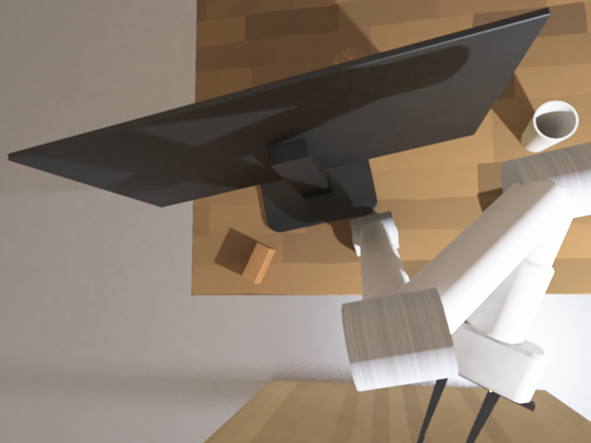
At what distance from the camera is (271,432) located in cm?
102.8

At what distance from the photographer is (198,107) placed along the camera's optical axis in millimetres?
459

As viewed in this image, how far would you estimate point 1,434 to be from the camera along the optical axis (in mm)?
1720

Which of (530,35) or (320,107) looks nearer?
(530,35)

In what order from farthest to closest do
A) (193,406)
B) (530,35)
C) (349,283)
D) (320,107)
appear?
(193,406)
(349,283)
(320,107)
(530,35)

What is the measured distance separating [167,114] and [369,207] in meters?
0.48

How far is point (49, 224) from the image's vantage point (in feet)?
5.87

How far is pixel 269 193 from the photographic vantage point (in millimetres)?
891

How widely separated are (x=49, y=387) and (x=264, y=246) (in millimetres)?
1362

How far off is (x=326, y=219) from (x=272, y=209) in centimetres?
11.1

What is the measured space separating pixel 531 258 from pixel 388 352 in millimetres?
185

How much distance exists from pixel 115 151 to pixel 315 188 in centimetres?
37.0

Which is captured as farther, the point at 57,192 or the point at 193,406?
the point at 57,192

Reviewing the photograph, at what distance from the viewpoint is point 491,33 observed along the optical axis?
41.7cm

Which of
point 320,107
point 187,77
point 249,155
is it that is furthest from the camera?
point 187,77

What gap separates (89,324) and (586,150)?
1.74m

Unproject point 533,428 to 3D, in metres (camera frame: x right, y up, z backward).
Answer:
(0.550, -0.480, -1.034)

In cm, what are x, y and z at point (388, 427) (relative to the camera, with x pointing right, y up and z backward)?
(21.8, -48.5, -104.9)

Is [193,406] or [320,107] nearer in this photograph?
[320,107]

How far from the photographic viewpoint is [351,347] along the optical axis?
0.30 metres

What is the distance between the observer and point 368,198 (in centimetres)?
85.2

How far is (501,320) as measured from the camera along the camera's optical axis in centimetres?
40.3

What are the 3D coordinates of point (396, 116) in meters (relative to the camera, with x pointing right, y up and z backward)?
(0.133, 0.139, -0.589)
